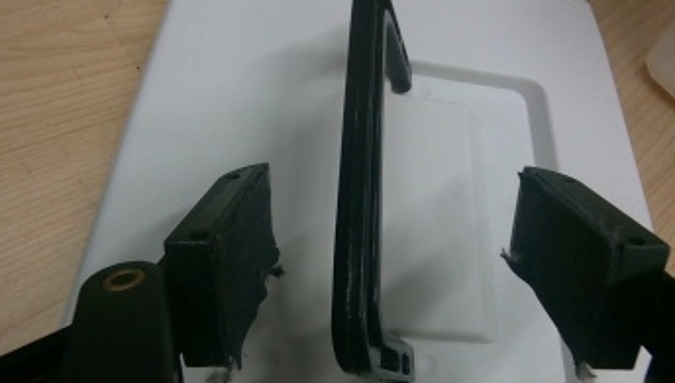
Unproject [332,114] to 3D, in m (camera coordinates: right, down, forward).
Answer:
(-0.002, -0.027, 0.150)

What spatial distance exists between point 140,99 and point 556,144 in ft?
0.485

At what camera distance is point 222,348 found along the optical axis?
0.239 ft

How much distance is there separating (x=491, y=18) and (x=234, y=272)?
156 millimetres

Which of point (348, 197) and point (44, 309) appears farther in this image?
point (44, 309)

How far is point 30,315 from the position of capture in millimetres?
133

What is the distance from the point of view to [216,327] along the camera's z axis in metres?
0.072

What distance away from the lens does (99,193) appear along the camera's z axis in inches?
5.93

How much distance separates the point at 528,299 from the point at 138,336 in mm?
113

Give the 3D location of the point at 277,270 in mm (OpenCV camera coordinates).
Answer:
(-17, 23, 125)

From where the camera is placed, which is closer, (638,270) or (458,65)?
(638,270)

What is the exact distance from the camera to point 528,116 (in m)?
0.163

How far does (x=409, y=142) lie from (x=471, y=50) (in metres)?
0.053

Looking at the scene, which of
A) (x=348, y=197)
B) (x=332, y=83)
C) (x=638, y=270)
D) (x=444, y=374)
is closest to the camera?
(x=638, y=270)

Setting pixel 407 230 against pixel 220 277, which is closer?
pixel 220 277

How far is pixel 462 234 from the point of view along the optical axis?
136 millimetres

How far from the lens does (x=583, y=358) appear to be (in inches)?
2.93

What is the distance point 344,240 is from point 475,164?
3.23 inches

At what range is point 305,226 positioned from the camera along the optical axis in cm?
13.3

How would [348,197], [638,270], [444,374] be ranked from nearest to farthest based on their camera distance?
[638,270] → [348,197] → [444,374]

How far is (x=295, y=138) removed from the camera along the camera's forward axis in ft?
0.473

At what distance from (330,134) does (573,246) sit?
0.089 meters

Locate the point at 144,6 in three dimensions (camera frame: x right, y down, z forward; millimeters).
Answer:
(-84, -80, 186)
